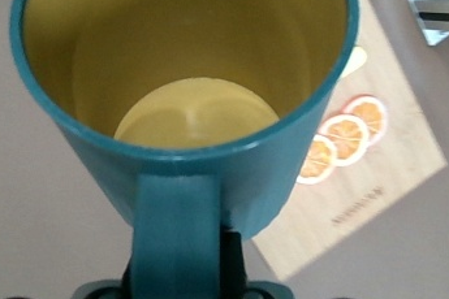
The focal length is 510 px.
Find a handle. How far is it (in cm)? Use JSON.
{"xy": [175, 260], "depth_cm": 10.2}
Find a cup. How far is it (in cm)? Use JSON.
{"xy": [184, 25], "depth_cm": 17.6}
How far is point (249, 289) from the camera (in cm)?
12.3
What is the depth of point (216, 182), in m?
0.10
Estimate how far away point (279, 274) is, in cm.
56.6
